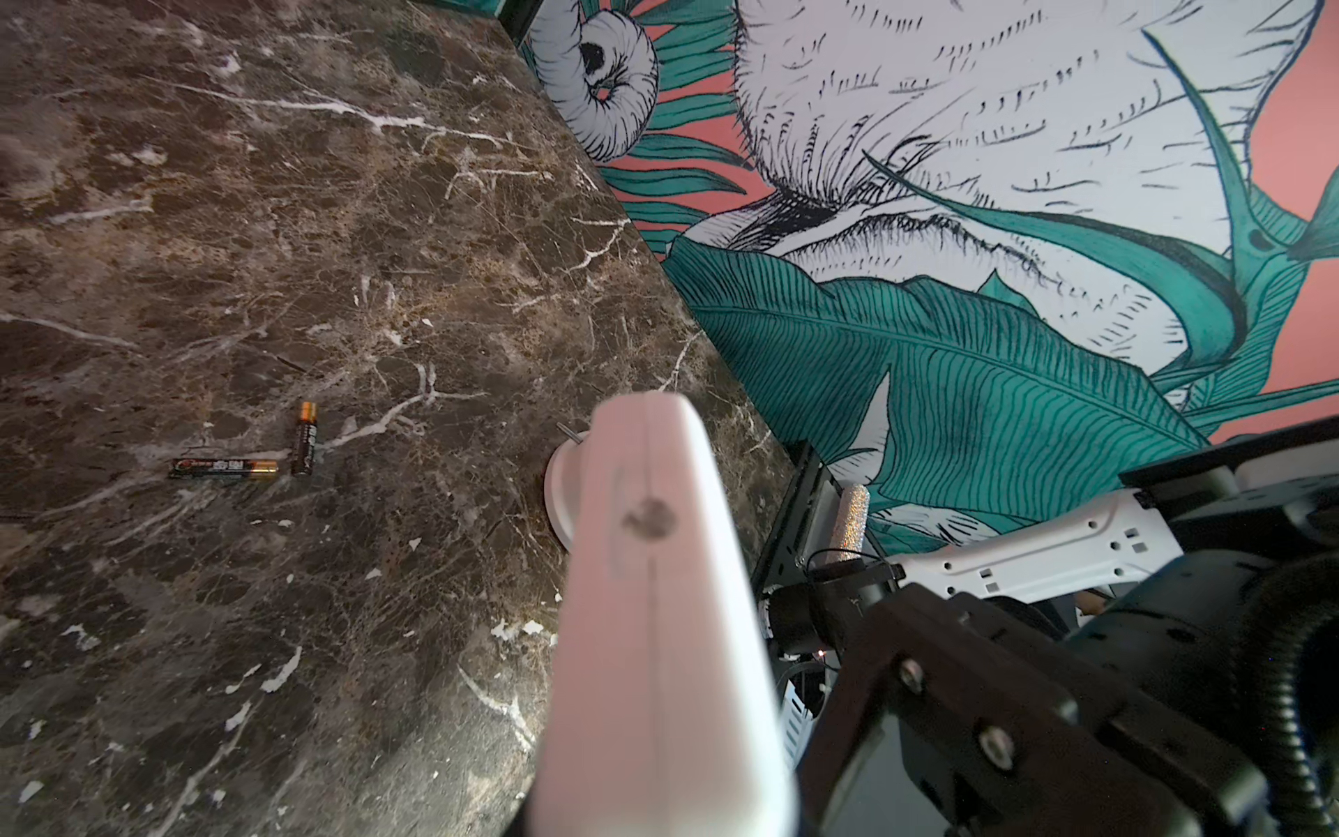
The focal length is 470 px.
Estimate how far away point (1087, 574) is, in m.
0.362
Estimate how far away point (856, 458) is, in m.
0.723
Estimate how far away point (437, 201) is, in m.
0.434
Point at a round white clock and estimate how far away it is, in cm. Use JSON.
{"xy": [558, 499], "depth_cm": 37.4}
